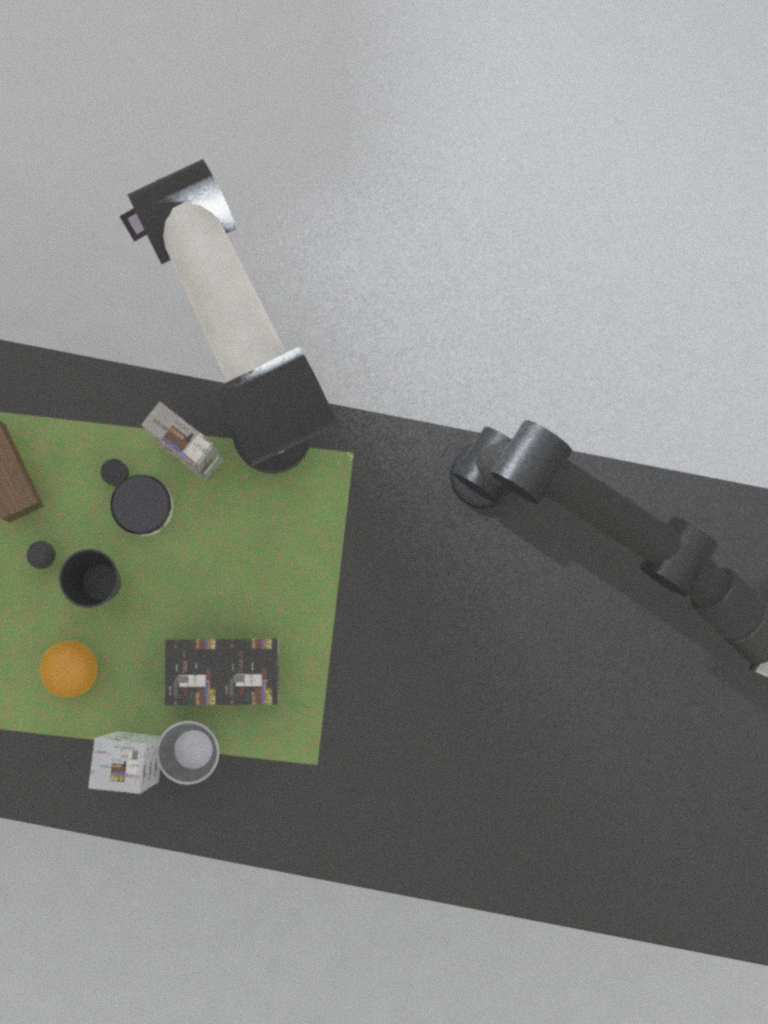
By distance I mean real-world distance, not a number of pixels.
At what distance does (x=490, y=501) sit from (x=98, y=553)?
1.788ft

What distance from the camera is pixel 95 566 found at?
2179mm

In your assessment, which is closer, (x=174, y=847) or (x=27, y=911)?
(x=174, y=847)

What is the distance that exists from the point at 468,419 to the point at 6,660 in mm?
1169

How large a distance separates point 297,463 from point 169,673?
0.34 meters

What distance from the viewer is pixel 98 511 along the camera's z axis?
219.0cm

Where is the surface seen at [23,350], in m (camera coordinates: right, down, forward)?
(-0.515, -0.231, 2.211)

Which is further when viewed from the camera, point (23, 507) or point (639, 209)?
point (639, 209)

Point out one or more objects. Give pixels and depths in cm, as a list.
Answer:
- can (141, 505): 215.7 cm

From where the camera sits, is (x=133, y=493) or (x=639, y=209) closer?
(x=133, y=493)

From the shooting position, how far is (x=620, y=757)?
2173 mm

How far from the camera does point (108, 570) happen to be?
2.18 m

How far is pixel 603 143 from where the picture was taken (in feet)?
10.12

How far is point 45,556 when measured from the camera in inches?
84.47

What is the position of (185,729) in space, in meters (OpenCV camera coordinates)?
(-0.274, 0.300, 2.139)

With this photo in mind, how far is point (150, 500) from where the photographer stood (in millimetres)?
2158

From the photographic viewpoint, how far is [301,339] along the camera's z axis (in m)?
3.03

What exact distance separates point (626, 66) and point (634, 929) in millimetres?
1758
